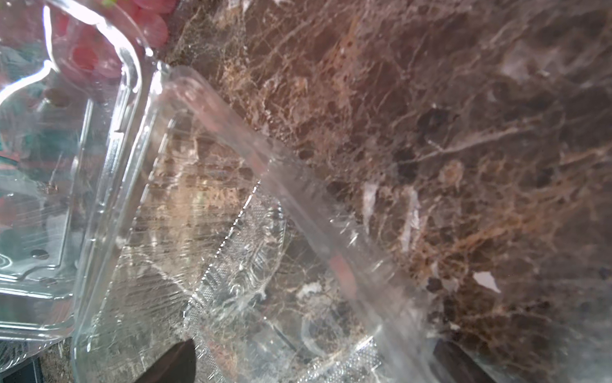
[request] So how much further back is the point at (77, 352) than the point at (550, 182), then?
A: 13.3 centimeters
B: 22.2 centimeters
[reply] B
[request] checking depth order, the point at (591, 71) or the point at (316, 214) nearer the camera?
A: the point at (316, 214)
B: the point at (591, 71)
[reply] B
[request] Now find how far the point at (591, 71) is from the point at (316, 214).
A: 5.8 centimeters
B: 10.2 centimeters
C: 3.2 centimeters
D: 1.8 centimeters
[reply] B
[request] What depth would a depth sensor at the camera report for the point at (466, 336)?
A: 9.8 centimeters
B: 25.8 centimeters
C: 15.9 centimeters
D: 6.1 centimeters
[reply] A
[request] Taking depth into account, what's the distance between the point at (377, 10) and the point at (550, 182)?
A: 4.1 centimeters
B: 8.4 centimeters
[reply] B
